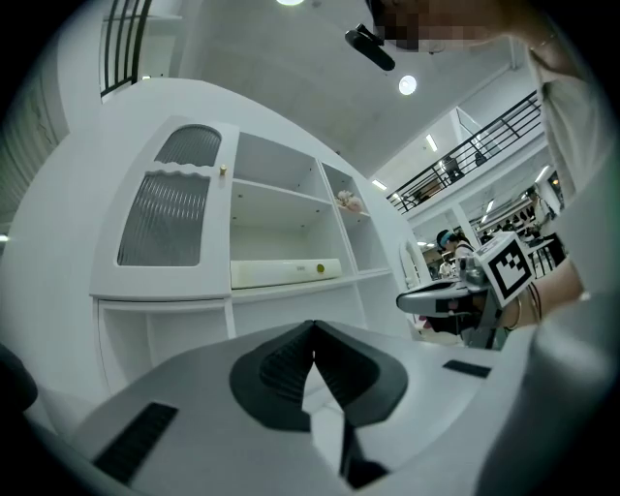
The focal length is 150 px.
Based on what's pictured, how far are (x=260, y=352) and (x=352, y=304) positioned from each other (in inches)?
30.93

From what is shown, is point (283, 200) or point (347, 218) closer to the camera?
point (283, 200)

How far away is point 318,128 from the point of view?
3.689 m

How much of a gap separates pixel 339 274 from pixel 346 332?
1.215ft

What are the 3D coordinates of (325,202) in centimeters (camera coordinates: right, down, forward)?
(5.7, -18.2, 56.9)

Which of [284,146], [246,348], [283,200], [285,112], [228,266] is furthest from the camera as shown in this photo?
[285,112]

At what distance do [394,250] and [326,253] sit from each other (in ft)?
3.557

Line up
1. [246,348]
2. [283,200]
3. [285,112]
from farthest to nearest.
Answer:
[285,112] → [283,200] → [246,348]

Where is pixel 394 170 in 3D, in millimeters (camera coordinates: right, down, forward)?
(3388, -3127, 5038)

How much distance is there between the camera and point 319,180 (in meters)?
0.655

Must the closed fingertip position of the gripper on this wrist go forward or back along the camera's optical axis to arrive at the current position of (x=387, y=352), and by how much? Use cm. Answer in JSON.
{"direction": "back", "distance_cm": 5.0}

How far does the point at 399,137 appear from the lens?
3.775 metres

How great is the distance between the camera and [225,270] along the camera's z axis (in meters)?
0.267

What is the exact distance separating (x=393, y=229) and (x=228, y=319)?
1.810 metres

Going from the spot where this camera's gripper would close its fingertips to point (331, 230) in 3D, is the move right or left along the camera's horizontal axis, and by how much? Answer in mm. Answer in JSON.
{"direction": "right", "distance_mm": 76}

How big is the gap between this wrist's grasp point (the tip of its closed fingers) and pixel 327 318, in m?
0.604

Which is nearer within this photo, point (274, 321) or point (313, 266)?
point (313, 266)

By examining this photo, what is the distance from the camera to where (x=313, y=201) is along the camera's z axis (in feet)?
1.790

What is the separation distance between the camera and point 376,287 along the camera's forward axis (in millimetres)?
729

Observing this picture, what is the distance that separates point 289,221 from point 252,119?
108.8cm

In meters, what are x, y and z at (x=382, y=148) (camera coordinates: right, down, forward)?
(2.477, -3.467, 4.215)

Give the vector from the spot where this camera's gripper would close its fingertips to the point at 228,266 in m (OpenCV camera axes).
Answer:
(-0.176, -0.015, 0.163)

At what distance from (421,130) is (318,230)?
612.0cm

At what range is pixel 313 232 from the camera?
68.5 centimetres

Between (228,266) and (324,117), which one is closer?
(228,266)

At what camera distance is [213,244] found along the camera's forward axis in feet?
0.891

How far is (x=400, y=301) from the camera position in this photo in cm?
19.6
